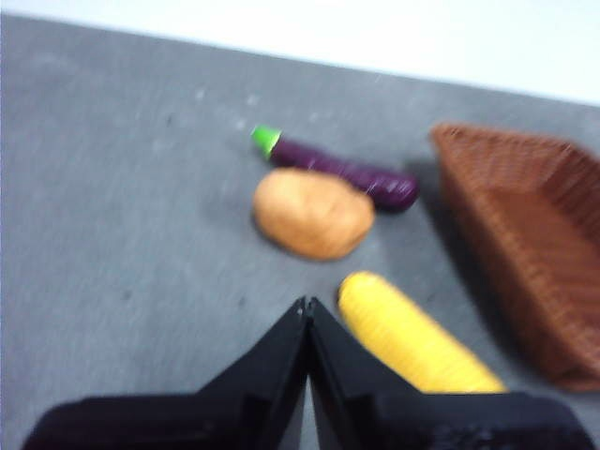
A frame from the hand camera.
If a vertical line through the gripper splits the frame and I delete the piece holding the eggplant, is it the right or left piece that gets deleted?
right

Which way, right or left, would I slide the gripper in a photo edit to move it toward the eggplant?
right

